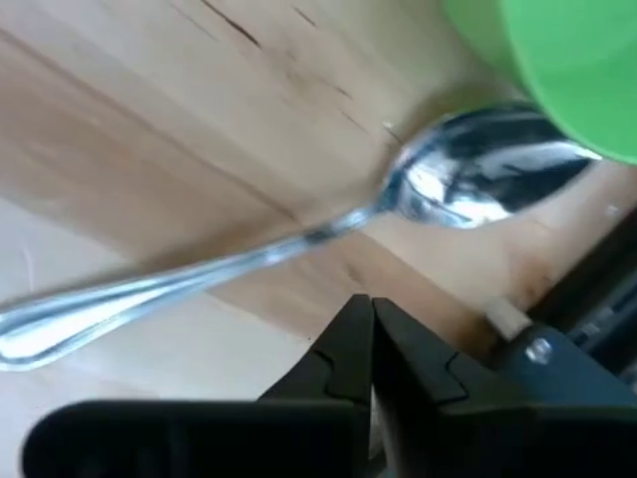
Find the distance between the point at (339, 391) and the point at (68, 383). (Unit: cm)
Roughly 11.4cm.

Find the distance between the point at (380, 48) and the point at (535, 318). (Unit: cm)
Roughly 12.8cm.

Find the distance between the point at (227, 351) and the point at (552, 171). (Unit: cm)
Roughly 11.9cm.

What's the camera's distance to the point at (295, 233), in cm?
Roughly 13.1cm from the viewpoint.

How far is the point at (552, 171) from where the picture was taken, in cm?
12.8cm from the camera.

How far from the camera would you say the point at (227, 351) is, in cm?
About 14.8cm.

